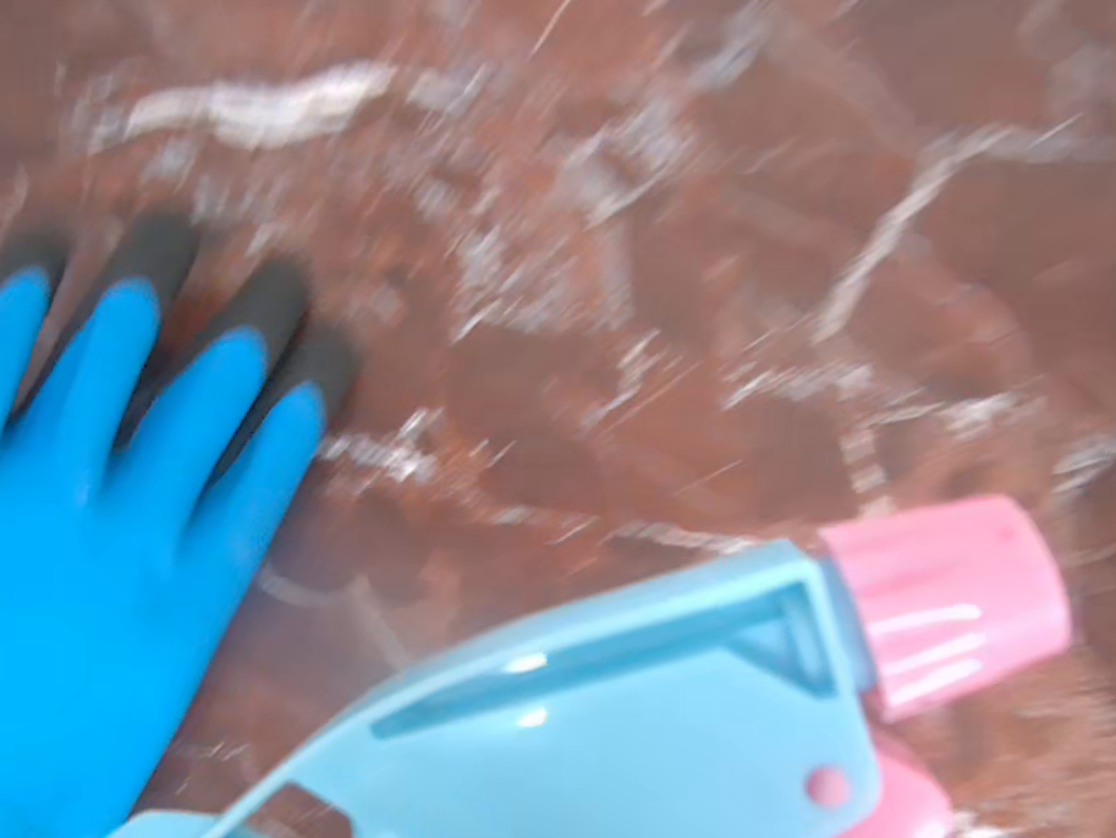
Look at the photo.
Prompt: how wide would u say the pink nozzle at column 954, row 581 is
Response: It's about 15 mm across.

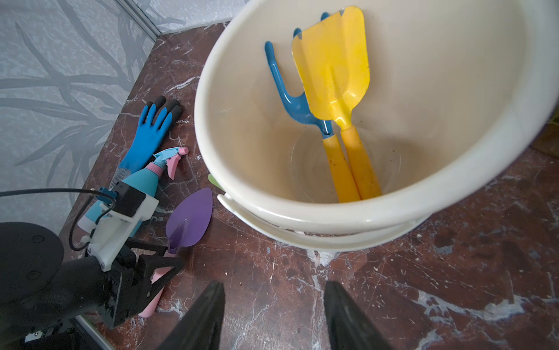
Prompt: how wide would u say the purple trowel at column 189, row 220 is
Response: It's about 68 mm across.

